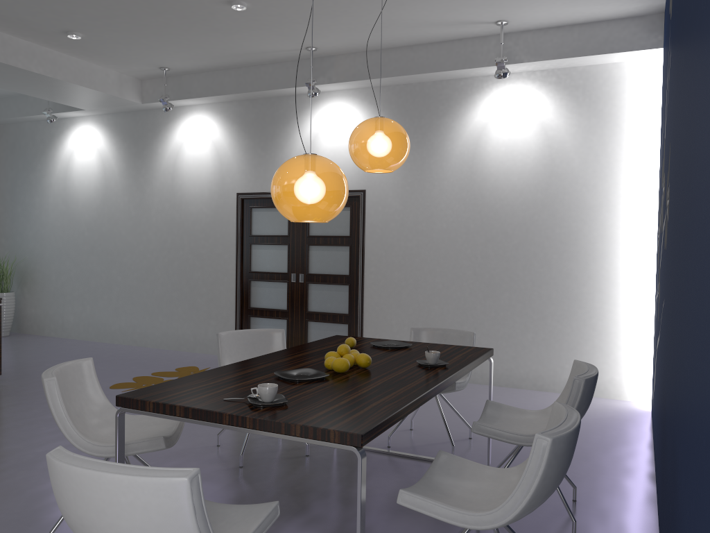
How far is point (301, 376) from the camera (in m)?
2.965
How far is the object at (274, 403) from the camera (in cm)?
247.4
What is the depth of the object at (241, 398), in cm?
250.2
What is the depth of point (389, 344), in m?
3.940
